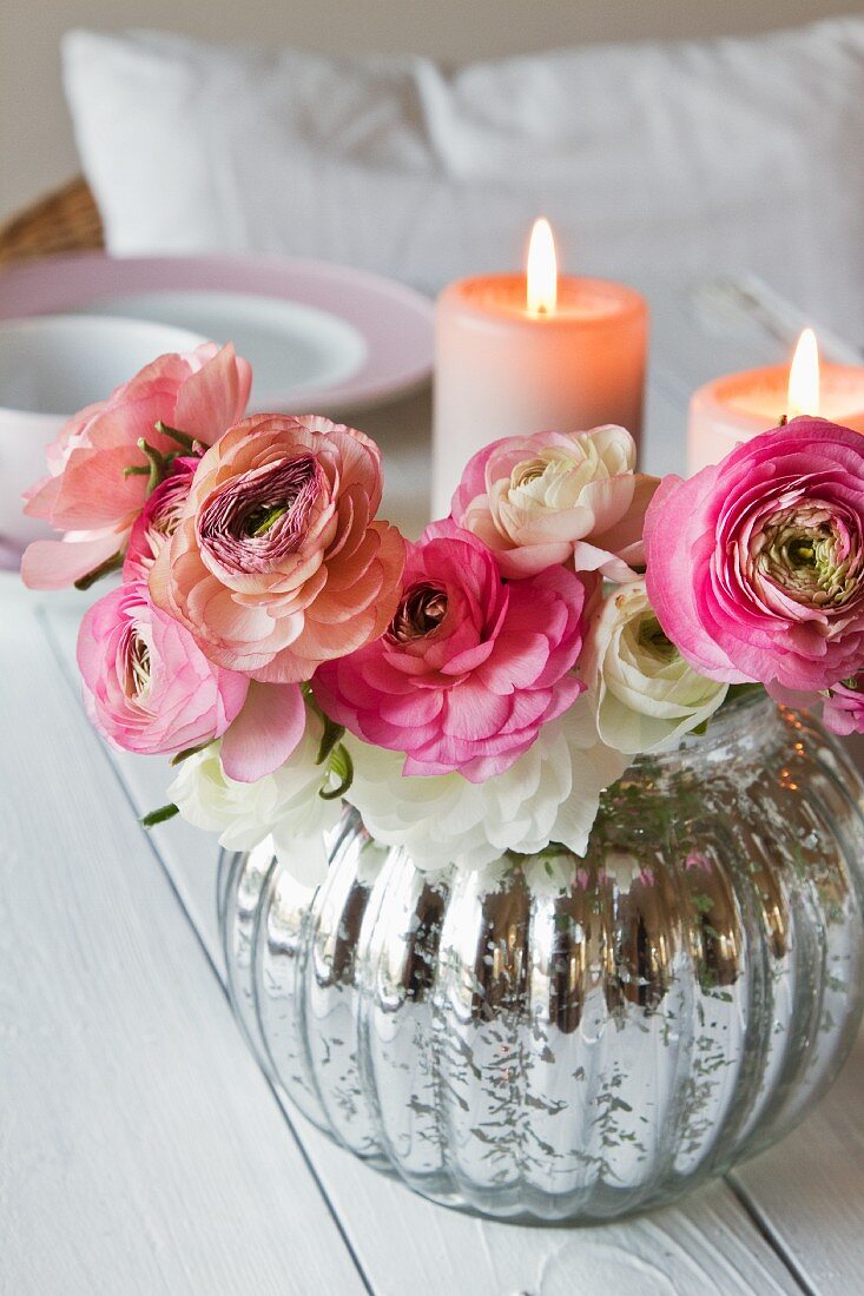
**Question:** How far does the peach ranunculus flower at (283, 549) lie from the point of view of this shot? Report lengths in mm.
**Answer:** 532 mm.

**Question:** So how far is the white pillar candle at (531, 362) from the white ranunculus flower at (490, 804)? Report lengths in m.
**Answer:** 0.324 m.

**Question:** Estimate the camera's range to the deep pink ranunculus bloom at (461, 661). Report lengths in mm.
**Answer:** 554 mm.

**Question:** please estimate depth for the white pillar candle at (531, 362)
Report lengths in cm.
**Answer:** 86.8 cm.

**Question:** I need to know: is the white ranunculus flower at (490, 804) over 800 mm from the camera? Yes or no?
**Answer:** No.

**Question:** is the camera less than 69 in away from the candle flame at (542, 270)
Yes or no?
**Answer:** Yes.

